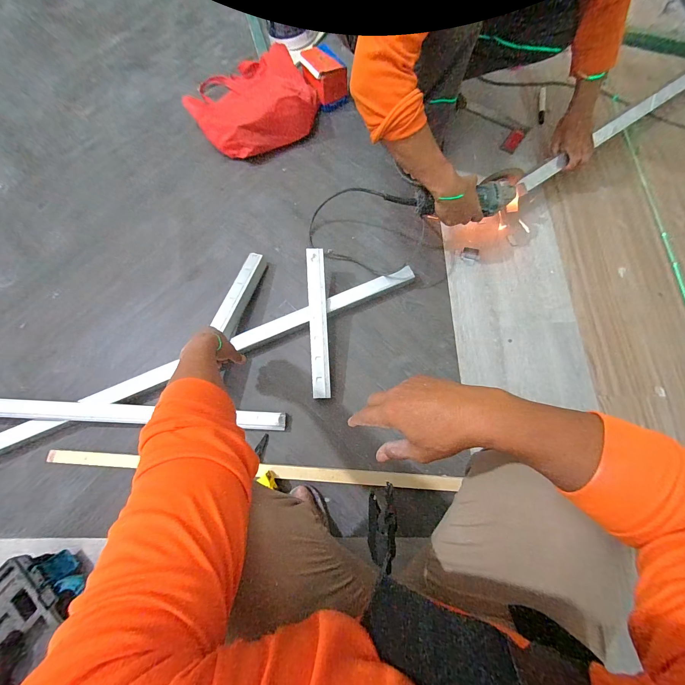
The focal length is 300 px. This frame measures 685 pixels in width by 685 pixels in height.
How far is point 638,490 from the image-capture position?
24.5 centimetres

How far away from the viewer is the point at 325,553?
33.9 centimetres

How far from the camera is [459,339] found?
748 mm

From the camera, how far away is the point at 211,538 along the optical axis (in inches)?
9.31

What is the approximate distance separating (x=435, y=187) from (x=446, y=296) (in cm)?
27.0

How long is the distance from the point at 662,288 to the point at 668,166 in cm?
40.5

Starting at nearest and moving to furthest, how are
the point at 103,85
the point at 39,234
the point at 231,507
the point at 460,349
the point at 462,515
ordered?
1. the point at 231,507
2. the point at 462,515
3. the point at 460,349
4. the point at 39,234
5. the point at 103,85

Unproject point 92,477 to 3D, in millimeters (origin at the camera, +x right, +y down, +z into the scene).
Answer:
(-571, 308, 690)

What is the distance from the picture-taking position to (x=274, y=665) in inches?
7.56

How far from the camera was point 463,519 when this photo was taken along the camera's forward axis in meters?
0.38

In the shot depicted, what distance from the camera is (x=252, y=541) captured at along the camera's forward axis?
11.46 inches

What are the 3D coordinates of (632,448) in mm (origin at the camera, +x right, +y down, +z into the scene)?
(245, 89, 255)

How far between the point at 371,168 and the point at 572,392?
31.38 inches

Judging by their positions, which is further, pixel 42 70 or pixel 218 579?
pixel 42 70

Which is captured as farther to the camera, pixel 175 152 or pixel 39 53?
pixel 39 53

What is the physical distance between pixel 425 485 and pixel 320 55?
48.00 inches

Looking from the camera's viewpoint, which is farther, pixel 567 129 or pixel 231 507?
pixel 567 129

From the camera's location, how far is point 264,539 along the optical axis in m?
0.30

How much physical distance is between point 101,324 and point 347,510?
764 mm

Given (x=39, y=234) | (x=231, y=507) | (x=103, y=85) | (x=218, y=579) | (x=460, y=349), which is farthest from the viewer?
(x=103, y=85)

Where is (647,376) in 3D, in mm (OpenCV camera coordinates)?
(707, 80, 699)

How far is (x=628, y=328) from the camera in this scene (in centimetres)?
72.9

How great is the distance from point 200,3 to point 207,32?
0.399 ft
